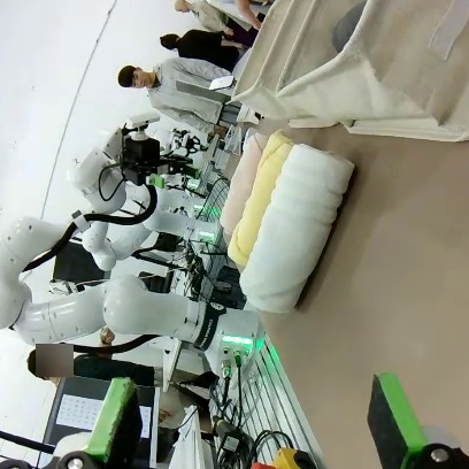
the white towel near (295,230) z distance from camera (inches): 19.2
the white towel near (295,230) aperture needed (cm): 8.3
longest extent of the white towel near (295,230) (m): 0.208
